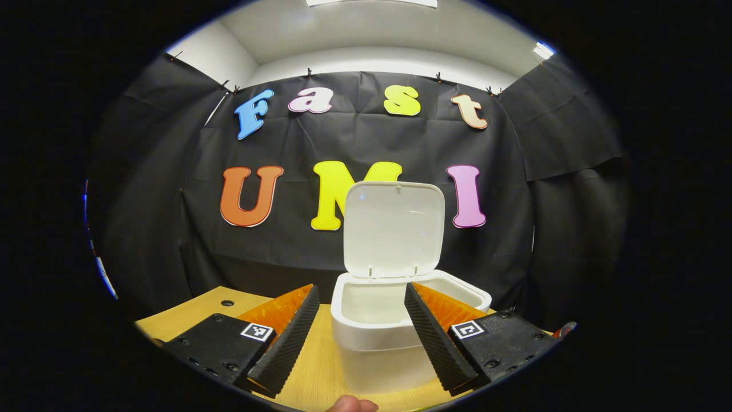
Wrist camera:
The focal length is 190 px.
**Question:** I want to know how far pixel (229, 257) is from the camera. [metres] A rough figure will do.
**Answer:** Approximately 0.57m

**Question:** From where this photo was taken, how far away is pixel (285, 288)? [metres] A rough figure will do.
**Answer:** Approximately 0.57m

**Question:** distance from camera to pixel (357, 181)? [metres] A rough figure will do.
**Answer:** Approximately 0.67m

**Question:** closer one? pixel (268, 125) / pixel (349, 265)
**Answer:** Pixel (349, 265)

